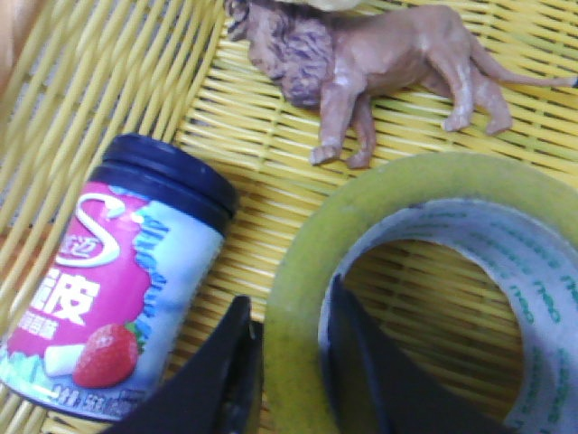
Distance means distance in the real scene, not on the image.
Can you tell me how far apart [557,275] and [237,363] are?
0.302 ft

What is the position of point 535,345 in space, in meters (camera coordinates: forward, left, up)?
(0.143, -0.079, -0.044)

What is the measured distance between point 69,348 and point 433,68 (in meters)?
0.156

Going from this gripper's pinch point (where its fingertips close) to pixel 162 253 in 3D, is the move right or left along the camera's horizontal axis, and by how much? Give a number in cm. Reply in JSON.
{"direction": "left", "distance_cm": 3.9}

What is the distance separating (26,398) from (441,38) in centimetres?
17.4

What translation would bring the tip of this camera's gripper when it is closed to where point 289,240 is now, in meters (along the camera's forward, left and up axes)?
(0.060, 0.002, 0.018)

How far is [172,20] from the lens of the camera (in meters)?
0.176

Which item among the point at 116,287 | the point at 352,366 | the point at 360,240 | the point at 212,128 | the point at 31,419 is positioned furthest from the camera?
the point at 212,128

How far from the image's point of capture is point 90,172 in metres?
0.157

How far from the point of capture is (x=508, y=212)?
10.8 centimetres

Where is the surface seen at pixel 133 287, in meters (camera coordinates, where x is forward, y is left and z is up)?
(0.126, 0.043, -0.023)

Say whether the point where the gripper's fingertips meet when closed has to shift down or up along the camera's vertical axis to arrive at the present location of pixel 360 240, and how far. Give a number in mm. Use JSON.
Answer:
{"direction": "up", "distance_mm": 24}

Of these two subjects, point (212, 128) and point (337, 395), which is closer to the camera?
point (337, 395)

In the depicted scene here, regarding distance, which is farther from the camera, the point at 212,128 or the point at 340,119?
the point at 212,128

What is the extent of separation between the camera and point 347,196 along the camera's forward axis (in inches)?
4.15

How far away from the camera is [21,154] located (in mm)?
142

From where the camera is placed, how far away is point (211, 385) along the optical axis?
0.244 feet

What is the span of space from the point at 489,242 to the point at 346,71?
7.5 centimetres

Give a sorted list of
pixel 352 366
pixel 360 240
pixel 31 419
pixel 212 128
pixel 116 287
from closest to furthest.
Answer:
pixel 352 366 < pixel 360 240 < pixel 116 287 < pixel 31 419 < pixel 212 128

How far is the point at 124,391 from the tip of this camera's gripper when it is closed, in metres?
0.051

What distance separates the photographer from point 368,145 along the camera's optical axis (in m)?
0.178

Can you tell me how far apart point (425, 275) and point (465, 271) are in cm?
1.5

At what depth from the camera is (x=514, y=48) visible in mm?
192

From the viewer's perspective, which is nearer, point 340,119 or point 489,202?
point 489,202

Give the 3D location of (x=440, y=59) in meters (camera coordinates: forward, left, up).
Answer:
(0.165, -0.057, 0.054)

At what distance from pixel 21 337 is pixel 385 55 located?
0.146m

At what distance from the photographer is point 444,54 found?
16.5cm
